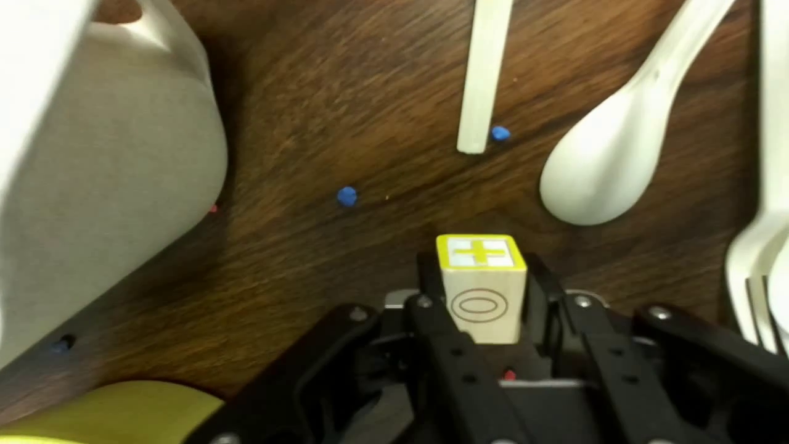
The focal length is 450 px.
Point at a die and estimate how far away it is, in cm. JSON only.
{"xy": [484, 303], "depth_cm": 15.6}
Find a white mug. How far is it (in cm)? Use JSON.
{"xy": [114, 163], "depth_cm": 10.3}
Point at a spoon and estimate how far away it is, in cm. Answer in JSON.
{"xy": [600, 163], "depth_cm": 15.9}
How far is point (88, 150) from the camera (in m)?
0.094
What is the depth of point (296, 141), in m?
0.169
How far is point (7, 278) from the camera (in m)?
0.081
